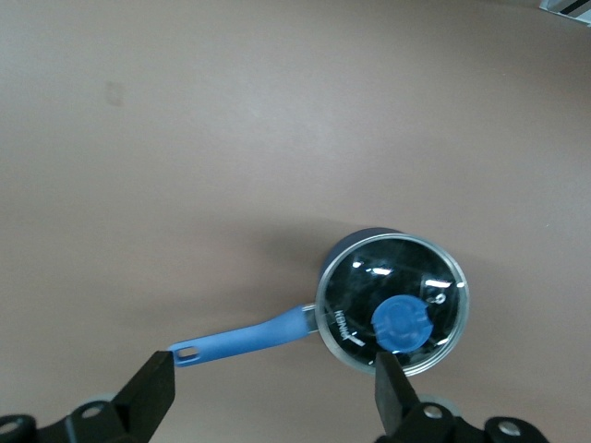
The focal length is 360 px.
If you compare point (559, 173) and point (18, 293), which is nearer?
point (559, 173)

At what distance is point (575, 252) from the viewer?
0.474 meters

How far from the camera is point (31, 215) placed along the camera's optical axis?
0.488 m

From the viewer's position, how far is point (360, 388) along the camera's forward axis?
51.0cm

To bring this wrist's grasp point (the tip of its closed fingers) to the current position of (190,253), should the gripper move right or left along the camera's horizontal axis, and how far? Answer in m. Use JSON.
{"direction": "left", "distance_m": 0.137}

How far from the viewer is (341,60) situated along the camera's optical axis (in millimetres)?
448

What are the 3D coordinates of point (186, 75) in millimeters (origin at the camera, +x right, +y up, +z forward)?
(-143, 193, 456)

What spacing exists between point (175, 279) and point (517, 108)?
1.647 ft

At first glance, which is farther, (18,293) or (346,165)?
(18,293)

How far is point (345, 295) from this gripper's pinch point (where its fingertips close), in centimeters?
24.9

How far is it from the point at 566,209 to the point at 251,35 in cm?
46.6

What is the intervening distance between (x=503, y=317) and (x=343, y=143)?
1.062 feet

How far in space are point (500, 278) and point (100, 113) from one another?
1.894 ft

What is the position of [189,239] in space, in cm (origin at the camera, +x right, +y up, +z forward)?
(-14.8, -1.9, 48.7)

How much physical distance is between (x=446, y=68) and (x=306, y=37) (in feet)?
0.591

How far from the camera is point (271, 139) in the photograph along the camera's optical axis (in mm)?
465

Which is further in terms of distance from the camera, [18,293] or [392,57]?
[18,293]

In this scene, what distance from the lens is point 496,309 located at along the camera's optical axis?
488mm

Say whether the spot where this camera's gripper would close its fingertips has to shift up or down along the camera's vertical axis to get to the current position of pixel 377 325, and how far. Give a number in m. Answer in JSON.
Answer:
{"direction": "down", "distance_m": 0.040}

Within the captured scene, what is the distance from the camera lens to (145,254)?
0.491 m

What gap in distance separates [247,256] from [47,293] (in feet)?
0.958

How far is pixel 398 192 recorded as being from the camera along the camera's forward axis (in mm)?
469

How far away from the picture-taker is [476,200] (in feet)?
1.535

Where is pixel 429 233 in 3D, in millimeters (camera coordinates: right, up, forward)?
(175, -11, 476)

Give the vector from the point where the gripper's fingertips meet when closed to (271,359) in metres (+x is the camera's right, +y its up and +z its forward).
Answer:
(-0.029, -0.128, 0.343)
